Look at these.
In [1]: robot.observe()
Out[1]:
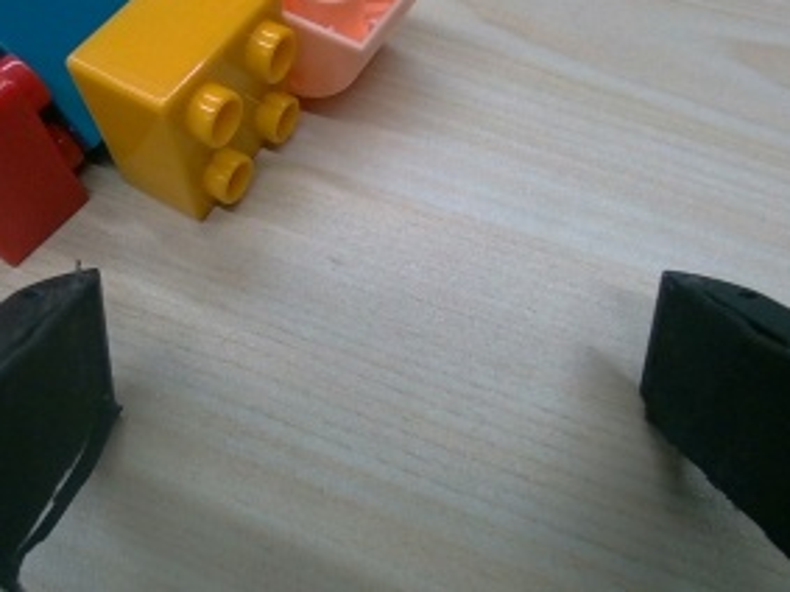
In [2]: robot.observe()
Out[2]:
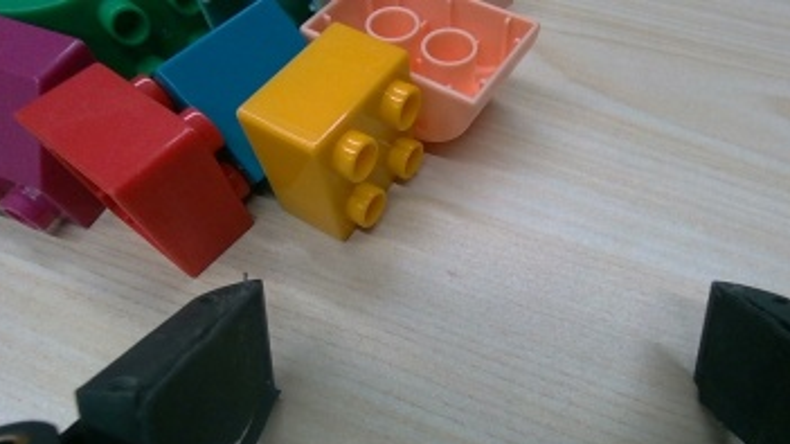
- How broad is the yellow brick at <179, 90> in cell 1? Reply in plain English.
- I'd estimate 0.040 metres.
